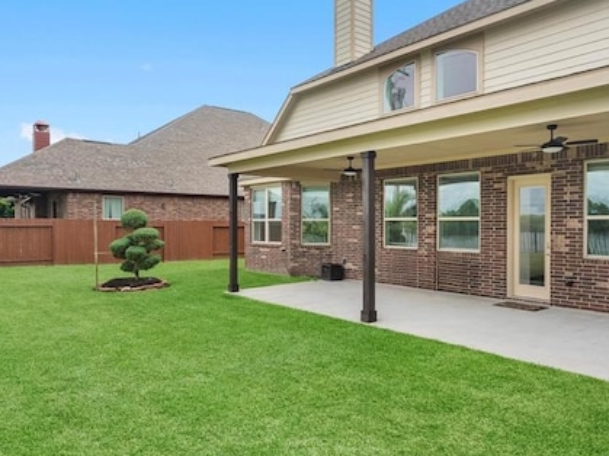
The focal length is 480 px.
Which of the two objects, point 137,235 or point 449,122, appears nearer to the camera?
point 449,122

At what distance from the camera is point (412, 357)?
5311mm

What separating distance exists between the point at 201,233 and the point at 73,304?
10646 mm

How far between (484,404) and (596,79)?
328cm

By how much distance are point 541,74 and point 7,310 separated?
9978 millimetres

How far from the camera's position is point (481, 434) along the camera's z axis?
3.41 meters

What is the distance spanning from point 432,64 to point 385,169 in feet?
8.19

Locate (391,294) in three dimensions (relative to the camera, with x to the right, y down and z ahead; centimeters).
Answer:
(180, 135, 971)

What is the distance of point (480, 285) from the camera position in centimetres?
919

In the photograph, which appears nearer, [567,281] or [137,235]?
[567,281]

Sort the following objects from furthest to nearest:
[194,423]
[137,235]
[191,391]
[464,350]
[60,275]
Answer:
[60,275], [137,235], [464,350], [191,391], [194,423]

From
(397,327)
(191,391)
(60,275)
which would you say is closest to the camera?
(191,391)

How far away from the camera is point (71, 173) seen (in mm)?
19928

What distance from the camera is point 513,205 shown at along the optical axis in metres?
8.65

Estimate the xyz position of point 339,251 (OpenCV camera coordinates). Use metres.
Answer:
(0.92, 0.61, 12.31)

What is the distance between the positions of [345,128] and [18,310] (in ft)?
20.9

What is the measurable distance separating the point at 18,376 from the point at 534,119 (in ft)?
19.9

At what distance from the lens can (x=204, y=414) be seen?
3.91 m

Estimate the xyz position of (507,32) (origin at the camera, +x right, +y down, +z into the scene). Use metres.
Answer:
(3.69, -3.53, 8.42)

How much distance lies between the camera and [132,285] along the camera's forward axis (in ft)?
36.1

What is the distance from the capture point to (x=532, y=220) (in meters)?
8.42

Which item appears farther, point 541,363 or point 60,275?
point 60,275

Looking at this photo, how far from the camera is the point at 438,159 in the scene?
9.34 metres
